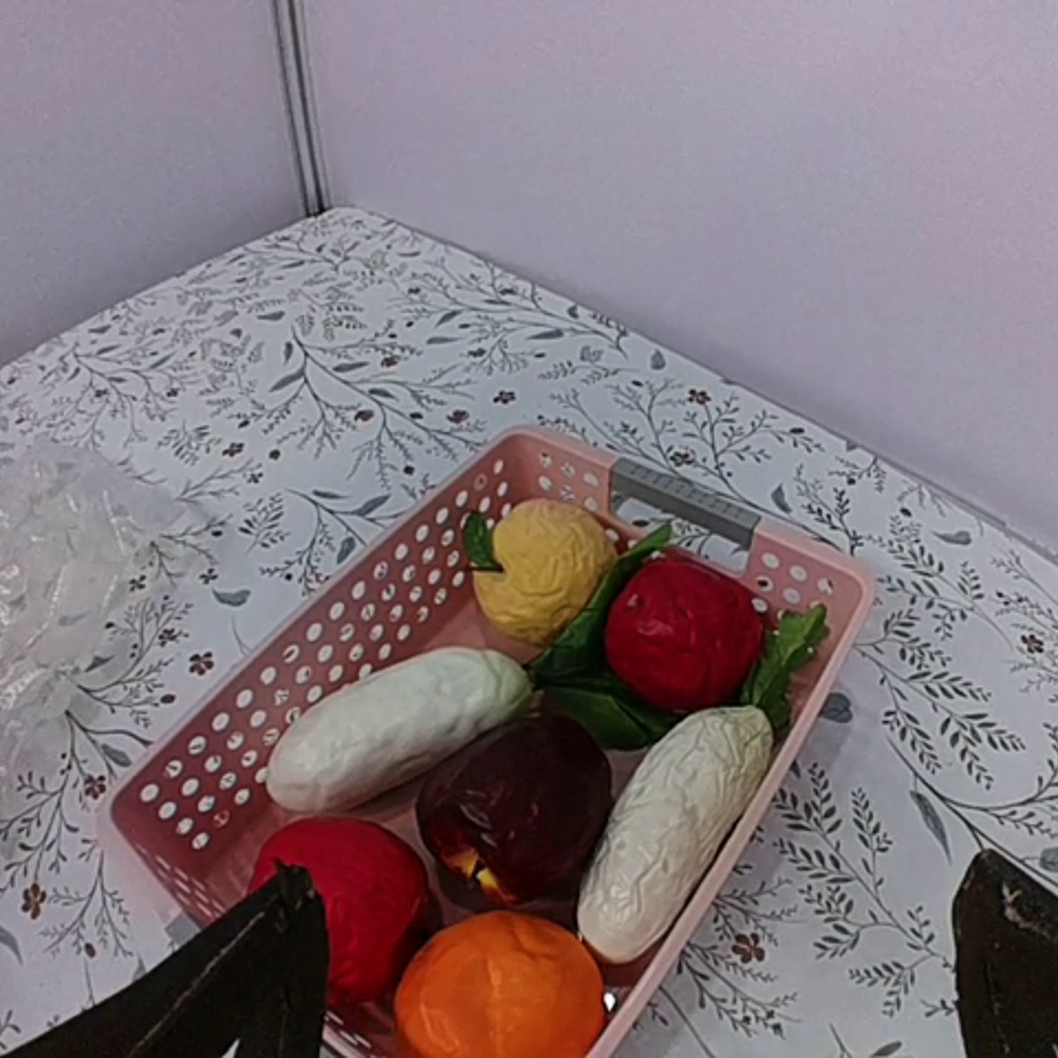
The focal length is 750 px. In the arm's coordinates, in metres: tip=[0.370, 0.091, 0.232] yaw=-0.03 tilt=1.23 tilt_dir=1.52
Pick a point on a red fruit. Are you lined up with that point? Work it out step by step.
Red fruit: at (682, 627)
Going straight down, the gripper lands at: (619, 1029)
Gap right in the image ≈ 0.029 m
Gap up in the image ≈ 0.171 m
Image right, in the arm's axes = (cos(yaw), sin(yaw)) = (cos(-0.03), sin(-0.03)) = (1.000, -0.030)
Image up, in the arm's axes = (-sin(yaw), cos(yaw)) = (0.030, 1.000)
Move = gap right × image right + gap up × image up = 0.029 × (1.000, -0.030) + 0.171 × (0.030, 1.000) = (0.034, 0.170) m
New position = tip + move = (0.370, 0.091) + (0.034, 0.170) = (0.404, 0.261) m
Distance to move = √(0.034² + 0.170²) = 0.173 m
Lined up (within 0.02 m)? 0.173 ≥ 0.02, so no
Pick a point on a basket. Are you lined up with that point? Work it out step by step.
Basket: at (192, 814)
Going straight down, the gripper lands at: (619, 1029)
Gap right in the image ≈ -0.185 m
Gap up in the image ≈ 0.079 m
Image right, in the arm's axes = (cos(yaw), sin(yaw)) = (cos(-0.03), sin(-0.03)) = (1.000, -0.030)
Image up, in the arm's axes = (-sin(yaw), cos(yaw)) = (0.030, 1.000)
Move = gap right × image right + gap up × image up = -0.185 × (1.000, -0.030) + 0.079 × (0.030, 1.000) = (-0.183, 0.085) m
New position = tip + move = (0.370, 0.091) + (-0.183, 0.085) = (0.187, 0.176) m
Distance to move = √((-0.183)² + 0.085²) = 0.202 m
Lined up (within 0.02 m)? 0.202 ≥ 0.02, so no
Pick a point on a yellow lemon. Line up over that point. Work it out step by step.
Yellow lemon: at (554, 552)
Going straight down, the gripper lands at: (619, 1029)
Gap right in the image ≈ -0.029 m
Gap up in the image ≈ 0.209 m
Image right, in the arm's axes = (cos(yaw), sin(yaw)) = (cos(-0.03), sin(-0.03)) = (1.000, -0.030)
Image up, in the arm's axes = (-sin(yaw), cos(yaw)) = (0.030, 1.000)
Move = gap right × image right + gap up × image up = -0.029 × (1.000, -0.030) + 0.209 × (0.030, 1.000) = (-0.023, 0.210) m
New position = tip + move = (0.370, 0.091) + (-0.023, 0.210) = (0.347, 0.301) m
Distance to move = √((-0.023)² + 0.210²) = 0.211 m
Lined up before moving (within 0.02 m)? 0.211 ≥ 0.02, so no
